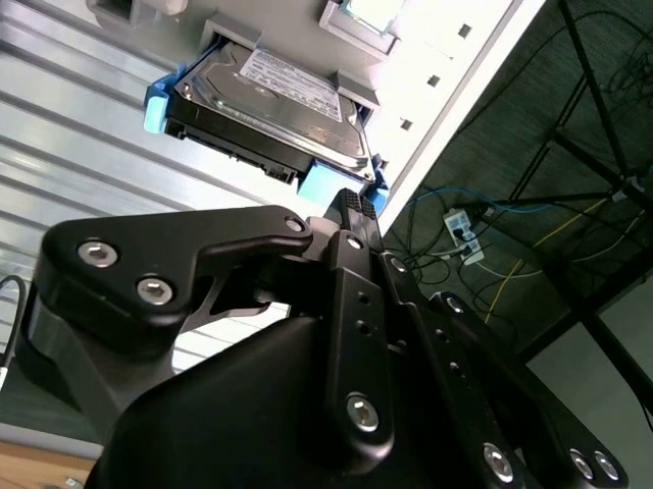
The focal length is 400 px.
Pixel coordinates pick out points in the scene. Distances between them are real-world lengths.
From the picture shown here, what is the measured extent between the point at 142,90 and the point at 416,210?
1129mm

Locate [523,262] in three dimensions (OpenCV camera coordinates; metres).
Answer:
(0.725, 0.073, 1.465)

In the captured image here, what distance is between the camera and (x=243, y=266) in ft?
0.36

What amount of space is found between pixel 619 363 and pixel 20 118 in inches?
51.78

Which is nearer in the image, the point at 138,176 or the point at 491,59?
the point at 491,59

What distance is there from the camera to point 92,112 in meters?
0.33

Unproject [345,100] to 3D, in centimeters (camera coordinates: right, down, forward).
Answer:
(1.4, -9.6, 27.3)

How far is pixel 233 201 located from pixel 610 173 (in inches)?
39.10

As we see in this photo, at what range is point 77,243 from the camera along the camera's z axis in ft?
0.23

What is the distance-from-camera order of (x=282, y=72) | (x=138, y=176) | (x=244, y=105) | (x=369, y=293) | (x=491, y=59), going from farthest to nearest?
(x=138, y=176) > (x=491, y=59) > (x=282, y=72) > (x=244, y=105) > (x=369, y=293)

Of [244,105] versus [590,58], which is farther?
[590,58]

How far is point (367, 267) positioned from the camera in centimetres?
12.2

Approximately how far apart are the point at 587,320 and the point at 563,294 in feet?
0.49

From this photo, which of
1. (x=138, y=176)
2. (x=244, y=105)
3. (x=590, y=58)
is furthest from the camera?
(x=590, y=58)

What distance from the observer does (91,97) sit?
31.9 cm

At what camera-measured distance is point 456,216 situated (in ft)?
4.42

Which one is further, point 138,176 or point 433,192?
point 433,192

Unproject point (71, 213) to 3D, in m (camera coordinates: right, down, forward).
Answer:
(-0.241, -0.028, 0.380)

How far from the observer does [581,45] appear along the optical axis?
0.98 m

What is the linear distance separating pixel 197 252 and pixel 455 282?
1.54 meters

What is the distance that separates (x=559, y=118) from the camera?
117.0 cm

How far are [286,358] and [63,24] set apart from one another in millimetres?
332

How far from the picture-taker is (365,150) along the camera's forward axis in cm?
21.2
